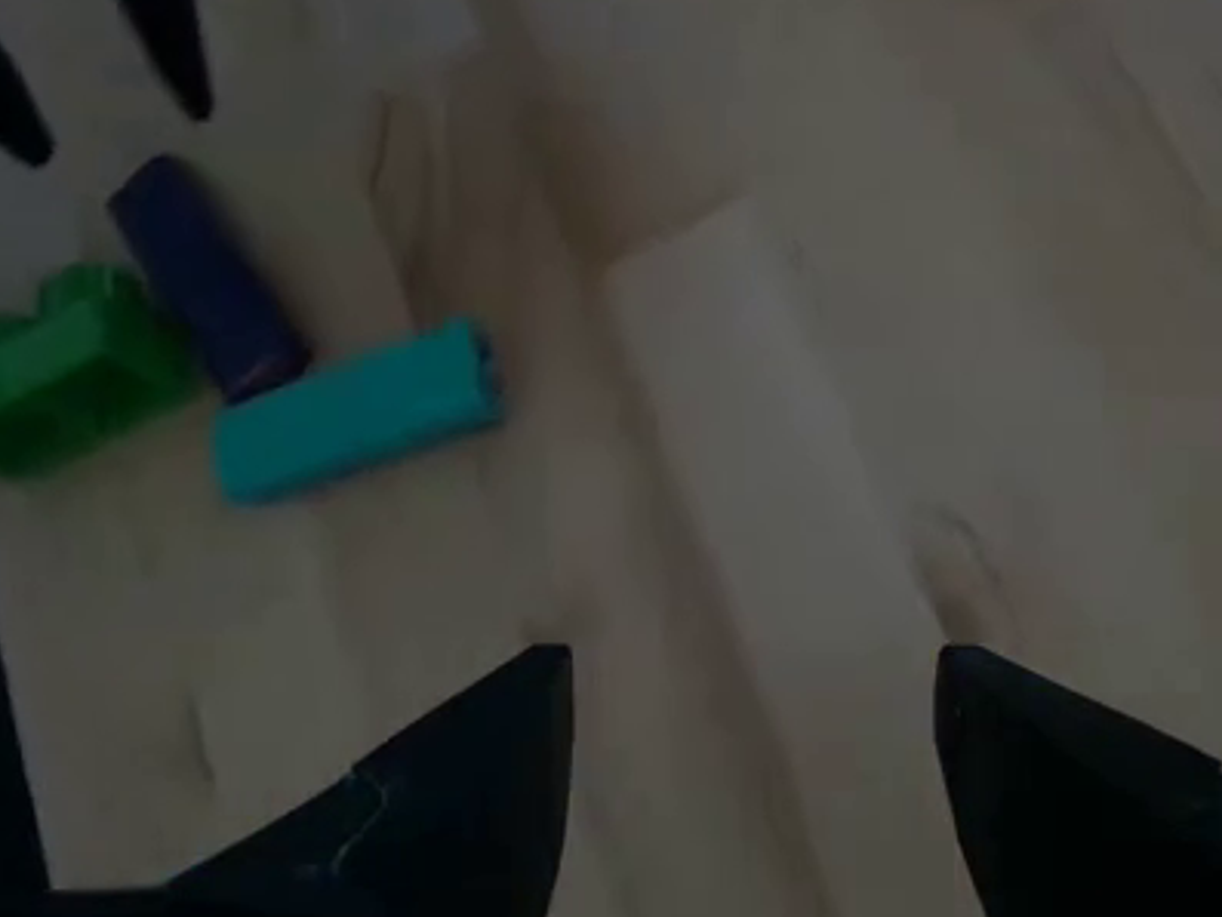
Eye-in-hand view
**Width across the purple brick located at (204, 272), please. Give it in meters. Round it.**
Something like 0.03 meters.

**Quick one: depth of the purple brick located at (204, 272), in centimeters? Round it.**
27 centimeters from the camera.

